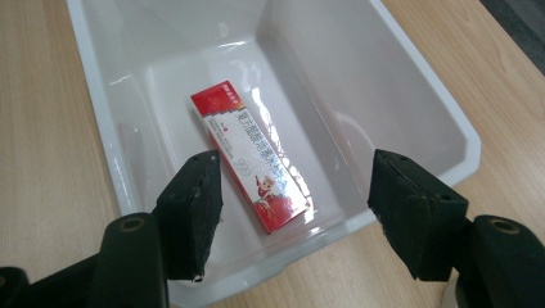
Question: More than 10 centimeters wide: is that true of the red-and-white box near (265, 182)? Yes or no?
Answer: no

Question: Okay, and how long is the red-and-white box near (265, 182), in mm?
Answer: around 139 millimeters

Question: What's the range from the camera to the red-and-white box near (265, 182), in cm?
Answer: around 23.3 centimeters

